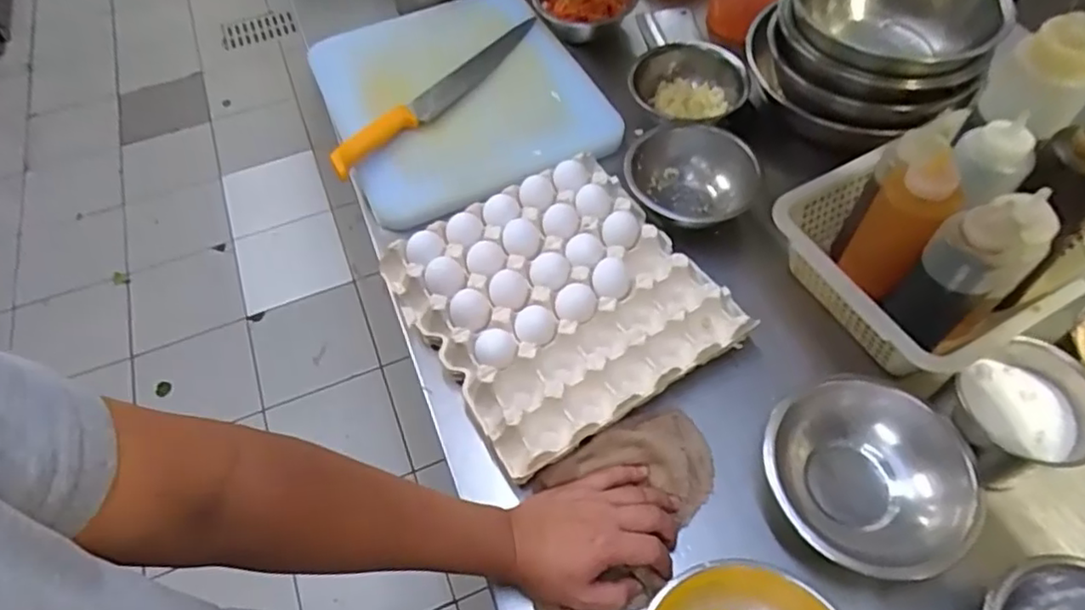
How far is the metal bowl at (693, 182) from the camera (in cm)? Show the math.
Edge pixels: (624, 176), (761, 176)
Actual span ~ 16.8 cm
Span in the image = 761 - 624 = 137 px
Focal length ~ 640 px
Depth = focal length * actual span / span in the image = 640 * 16.8 / 137 = 78.5 cm
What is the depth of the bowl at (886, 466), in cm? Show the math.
Edge pixels: (765, 476), (978, 476)
Actual span ~ 18.8 cm
Span in the image = 978 - 765 = 213 px
Depth = focal length * actual span / span in the image = 640 * 18.8 / 213 = 56.5 cm
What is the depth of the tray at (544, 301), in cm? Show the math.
Edge pixels: (486, 439), (725, 288)
Actual span ~ 30.2 cm
Span in the image = sqrt((725 - 486)**2 + (439 - 288)**2) = 283 px
Depth = focal length * actual span / span in the image = 640 * 30.2 / 283 = 68.3 cm
